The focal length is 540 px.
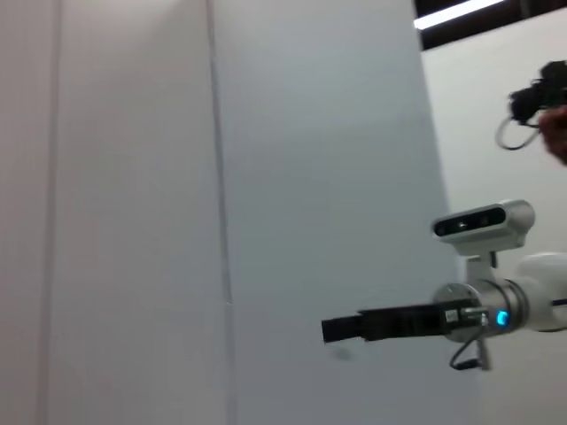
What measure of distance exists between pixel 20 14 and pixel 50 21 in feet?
0.168

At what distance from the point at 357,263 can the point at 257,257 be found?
0.185 m

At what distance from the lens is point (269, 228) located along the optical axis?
3.284 ft

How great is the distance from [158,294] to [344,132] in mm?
447

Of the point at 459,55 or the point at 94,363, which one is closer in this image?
the point at 94,363

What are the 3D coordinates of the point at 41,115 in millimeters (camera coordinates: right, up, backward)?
(-285, 120, -658)

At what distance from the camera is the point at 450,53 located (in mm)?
2666

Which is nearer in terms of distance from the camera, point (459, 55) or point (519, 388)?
point (519, 388)

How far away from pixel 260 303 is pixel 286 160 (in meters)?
0.272

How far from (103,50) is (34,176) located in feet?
0.831

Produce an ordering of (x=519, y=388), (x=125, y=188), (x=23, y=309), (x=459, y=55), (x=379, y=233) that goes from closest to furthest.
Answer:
(x=23, y=309) < (x=125, y=188) < (x=379, y=233) < (x=519, y=388) < (x=459, y=55)

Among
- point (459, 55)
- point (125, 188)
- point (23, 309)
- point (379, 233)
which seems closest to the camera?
point (23, 309)

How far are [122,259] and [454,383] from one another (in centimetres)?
53.7

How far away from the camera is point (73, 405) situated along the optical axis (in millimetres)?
623

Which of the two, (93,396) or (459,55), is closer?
(93,396)

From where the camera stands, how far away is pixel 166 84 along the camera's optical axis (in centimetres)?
94.3

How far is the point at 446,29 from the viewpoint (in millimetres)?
3847

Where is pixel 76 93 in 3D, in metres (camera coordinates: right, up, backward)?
(-0.268, 0.162, -0.726)

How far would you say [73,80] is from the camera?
72.3cm

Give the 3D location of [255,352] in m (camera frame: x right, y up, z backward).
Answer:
(-0.038, -0.241, -0.941)

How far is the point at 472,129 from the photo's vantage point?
2.504m

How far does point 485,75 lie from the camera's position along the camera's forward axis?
8.398ft

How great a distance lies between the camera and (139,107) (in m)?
0.854
